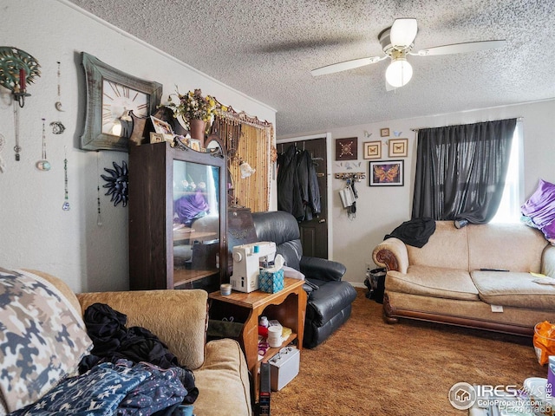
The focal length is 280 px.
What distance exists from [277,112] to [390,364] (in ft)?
8.83

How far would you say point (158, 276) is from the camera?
4.94ft

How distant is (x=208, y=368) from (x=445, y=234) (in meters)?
3.04

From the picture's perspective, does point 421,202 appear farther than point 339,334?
Yes

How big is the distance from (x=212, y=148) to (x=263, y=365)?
1.47m

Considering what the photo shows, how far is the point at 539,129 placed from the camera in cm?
304

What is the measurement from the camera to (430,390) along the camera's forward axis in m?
1.74

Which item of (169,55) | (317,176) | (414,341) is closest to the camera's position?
(169,55)

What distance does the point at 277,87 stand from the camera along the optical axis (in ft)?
8.31

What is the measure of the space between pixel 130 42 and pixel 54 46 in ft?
1.49

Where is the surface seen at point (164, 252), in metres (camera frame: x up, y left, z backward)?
(-0.23, 0.58, -1.47)

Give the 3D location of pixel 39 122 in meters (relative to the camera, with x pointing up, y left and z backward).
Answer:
(0.40, 1.13, -1.34)

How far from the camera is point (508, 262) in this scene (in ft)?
9.68

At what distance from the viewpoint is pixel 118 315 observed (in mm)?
1208

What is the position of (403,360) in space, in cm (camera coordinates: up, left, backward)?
(-112, -92, -208)

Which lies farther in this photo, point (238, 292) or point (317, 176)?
point (317, 176)

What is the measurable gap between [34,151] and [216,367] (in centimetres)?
129

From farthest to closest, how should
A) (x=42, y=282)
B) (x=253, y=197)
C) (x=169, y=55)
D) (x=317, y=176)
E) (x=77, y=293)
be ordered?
1. (x=317, y=176)
2. (x=253, y=197)
3. (x=169, y=55)
4. (x=77, y=293)
5. (x=42, y=282)

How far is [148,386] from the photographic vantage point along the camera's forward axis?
2.85 ft

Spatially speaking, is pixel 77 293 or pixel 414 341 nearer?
pixel 77 293

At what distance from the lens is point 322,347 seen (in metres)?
2.25

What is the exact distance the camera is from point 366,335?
2467 millimetres

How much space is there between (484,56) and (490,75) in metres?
0.44
